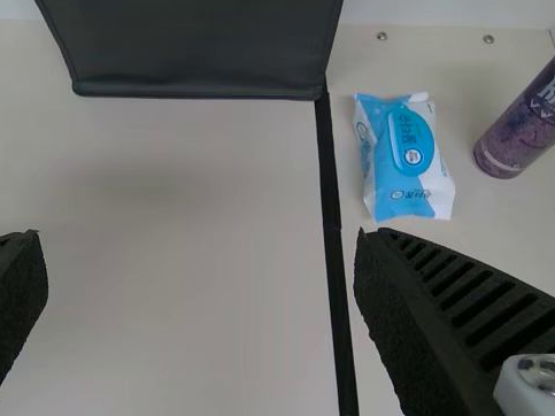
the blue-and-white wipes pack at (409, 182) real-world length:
5 inches
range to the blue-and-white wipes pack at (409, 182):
17 inches
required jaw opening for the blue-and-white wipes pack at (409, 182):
3 inches
